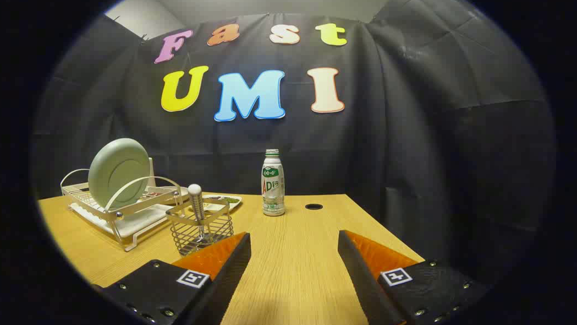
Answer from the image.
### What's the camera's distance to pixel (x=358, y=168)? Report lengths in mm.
812 mm.

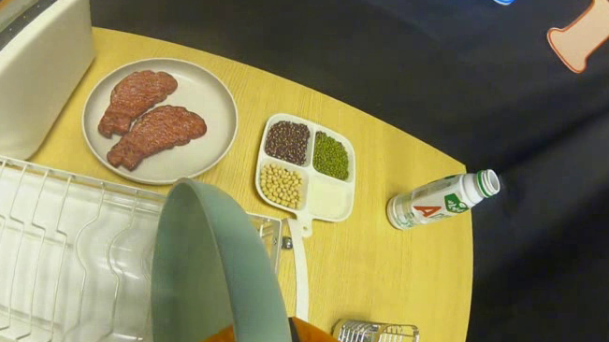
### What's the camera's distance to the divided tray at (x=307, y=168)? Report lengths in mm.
442 mm.

